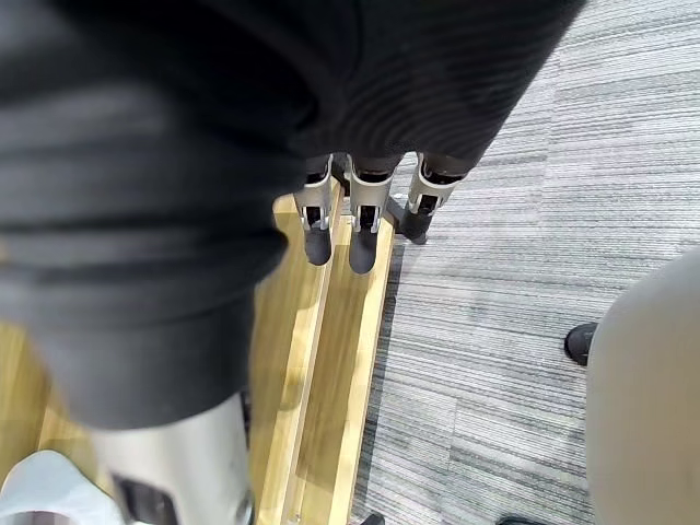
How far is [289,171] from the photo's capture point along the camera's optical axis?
6.3 cm

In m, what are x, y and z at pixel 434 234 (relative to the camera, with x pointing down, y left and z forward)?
(-0.079, -0.172, 0.613)

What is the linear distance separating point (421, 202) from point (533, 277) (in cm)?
45.1

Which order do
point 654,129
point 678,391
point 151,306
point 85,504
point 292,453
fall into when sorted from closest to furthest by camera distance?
1. point 151,306
2. point 678,391
3. point 85,504
4. point 292,453
5. point 654,129

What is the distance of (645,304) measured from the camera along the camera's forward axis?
0.160 m

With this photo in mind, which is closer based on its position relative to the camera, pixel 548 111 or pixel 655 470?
pixel 655 470

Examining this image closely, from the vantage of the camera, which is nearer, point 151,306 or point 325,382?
point 151,306

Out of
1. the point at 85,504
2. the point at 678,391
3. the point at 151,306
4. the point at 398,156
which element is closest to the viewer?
the point at 151,306

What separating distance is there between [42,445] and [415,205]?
0.470 meters

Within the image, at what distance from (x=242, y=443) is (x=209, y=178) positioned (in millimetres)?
73

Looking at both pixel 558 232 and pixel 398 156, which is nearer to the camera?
pixel 398 156

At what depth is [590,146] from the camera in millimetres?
505

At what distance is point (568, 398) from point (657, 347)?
0.396m

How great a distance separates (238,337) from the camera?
0.080 metres

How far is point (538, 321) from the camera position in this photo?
504mm

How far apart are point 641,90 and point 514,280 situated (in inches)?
13.28

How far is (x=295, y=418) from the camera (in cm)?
39.1

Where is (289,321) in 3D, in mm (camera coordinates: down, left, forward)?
(55, 66, 403)

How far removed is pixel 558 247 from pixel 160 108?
1.916 ft

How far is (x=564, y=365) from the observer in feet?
1.570

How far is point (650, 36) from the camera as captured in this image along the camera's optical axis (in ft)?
1.590

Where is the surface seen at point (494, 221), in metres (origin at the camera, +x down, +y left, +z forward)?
(-0.094, -0.259, 0.559)

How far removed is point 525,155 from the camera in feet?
1.806
